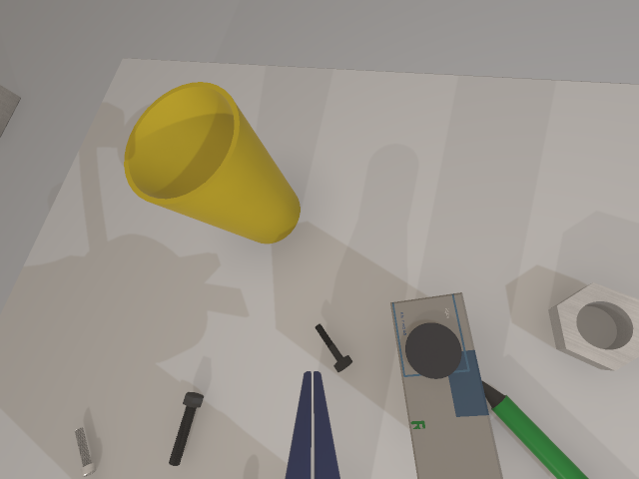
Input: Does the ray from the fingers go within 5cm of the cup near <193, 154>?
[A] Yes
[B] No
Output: B
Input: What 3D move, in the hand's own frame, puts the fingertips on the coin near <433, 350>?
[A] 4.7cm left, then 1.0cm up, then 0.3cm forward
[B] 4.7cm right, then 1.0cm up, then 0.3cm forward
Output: B
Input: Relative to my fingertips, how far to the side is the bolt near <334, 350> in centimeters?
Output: 1.4cm right
